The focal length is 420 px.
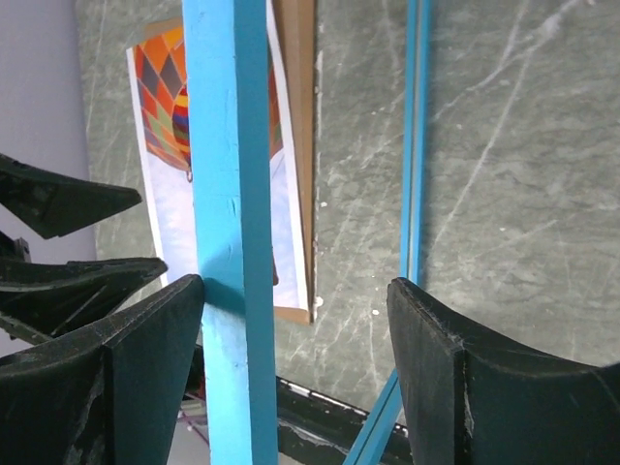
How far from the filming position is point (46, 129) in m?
0.73

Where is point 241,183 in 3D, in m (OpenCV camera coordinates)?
(-0.022, -0.016, 0.136)

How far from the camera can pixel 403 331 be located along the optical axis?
12.2 centimetres

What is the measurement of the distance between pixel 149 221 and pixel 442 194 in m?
0.49

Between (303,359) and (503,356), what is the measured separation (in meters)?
0.52

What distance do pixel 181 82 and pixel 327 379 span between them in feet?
1.51

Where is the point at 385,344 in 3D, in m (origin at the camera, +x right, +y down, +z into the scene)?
(0.089, 0.132, 0.497)

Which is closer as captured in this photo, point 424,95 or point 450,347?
point 450,347

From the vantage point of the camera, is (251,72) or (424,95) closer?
(251,72)

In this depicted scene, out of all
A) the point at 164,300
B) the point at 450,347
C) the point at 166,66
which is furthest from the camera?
the point at 166,66

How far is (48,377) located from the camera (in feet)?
0.20

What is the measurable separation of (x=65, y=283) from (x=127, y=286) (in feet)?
0.14

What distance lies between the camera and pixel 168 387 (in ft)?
0.37

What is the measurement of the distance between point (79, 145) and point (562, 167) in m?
0.78

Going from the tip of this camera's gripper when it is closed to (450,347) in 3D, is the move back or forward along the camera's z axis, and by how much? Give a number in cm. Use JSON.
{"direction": "back", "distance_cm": 6.7}

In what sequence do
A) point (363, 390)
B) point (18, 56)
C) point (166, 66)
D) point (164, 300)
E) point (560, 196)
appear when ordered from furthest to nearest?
1. point (18, 56)
2. point (166, 66)
3. point (363, 390)
4. point (560, 196)
5. point (164, 300)

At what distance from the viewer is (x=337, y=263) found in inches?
20.25

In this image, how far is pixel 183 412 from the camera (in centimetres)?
73.3

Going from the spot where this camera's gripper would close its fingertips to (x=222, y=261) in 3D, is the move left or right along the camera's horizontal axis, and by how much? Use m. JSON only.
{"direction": "left", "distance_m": 0.025}

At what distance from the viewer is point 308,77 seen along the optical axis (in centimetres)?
48.8

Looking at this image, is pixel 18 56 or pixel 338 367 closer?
pixel 338 367

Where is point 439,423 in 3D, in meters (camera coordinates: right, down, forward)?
(0.028, 0.041, 0.089)

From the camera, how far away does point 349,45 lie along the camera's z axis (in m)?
0.46

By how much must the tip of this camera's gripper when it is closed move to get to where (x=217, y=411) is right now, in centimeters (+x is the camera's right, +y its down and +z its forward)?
(-3.0, 4.9, 0.8)

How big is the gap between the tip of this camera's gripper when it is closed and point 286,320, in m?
0.44

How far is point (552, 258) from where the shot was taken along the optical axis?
0.39 metres

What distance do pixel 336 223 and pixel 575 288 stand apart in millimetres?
253
